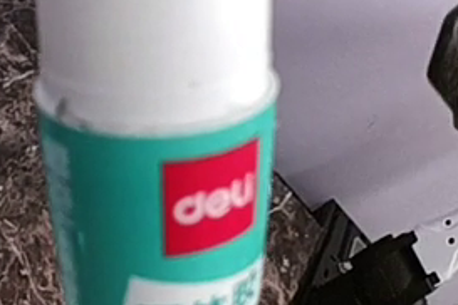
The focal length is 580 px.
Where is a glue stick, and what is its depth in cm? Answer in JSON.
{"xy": [156, 86], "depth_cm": 4.6}
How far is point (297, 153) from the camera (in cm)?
78.6
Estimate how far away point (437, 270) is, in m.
0.481
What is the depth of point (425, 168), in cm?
70.6
